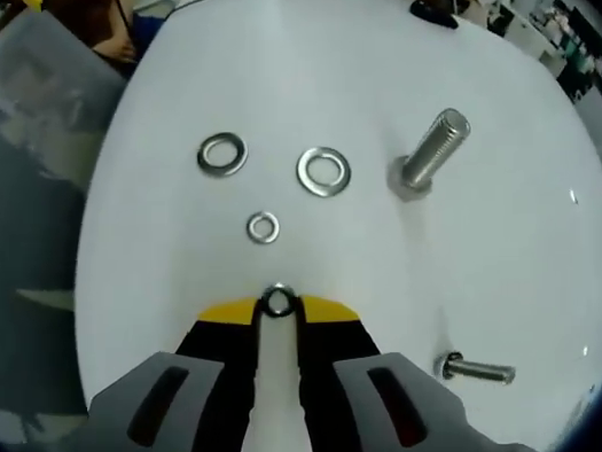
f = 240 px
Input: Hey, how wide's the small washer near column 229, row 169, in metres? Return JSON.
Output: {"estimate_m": 0.035}
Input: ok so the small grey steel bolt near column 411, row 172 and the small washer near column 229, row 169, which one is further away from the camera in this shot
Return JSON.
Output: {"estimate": "small washer"}
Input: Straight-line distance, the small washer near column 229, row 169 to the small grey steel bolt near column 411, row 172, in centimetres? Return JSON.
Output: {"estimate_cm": 11.6}
